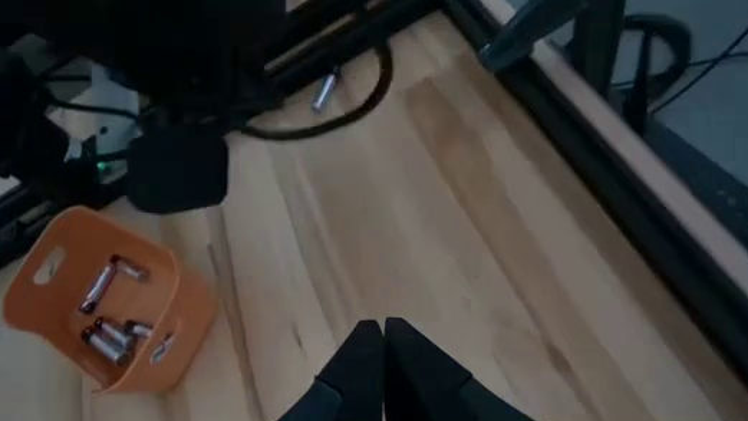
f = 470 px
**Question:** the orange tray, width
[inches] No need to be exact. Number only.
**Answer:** 4

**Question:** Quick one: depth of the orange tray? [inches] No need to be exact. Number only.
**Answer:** 11

